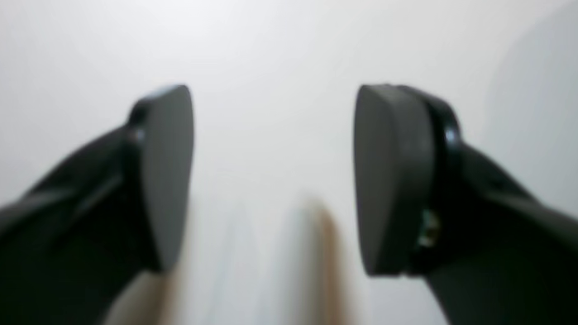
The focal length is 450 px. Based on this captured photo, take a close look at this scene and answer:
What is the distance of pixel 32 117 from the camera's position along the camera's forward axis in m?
0.14

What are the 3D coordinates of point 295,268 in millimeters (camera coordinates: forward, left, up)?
(154, -2, -36)

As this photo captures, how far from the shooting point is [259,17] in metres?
0.16

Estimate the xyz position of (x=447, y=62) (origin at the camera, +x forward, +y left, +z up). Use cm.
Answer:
(17.4, -6.2, 3.9)

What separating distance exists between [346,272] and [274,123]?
2.25 inches

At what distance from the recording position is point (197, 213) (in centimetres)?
14.8

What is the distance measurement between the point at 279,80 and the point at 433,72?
2.40 inches

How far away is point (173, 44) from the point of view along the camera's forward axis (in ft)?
0.49

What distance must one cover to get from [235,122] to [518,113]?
11.3 centimetres

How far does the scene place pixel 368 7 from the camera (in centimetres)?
16.9

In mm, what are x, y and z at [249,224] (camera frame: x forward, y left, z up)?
(152, 13, -21)

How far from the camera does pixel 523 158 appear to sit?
179mm

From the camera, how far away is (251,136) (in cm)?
15.4

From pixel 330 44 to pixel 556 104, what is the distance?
0.10m

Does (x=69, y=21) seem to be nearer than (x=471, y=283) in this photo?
No

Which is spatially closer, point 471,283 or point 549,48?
point 471,283

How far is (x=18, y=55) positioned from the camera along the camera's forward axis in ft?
0.46

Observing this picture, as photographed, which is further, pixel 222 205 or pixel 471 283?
pixel 222 205

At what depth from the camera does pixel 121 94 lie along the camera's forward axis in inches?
5.73

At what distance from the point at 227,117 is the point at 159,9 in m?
0.04
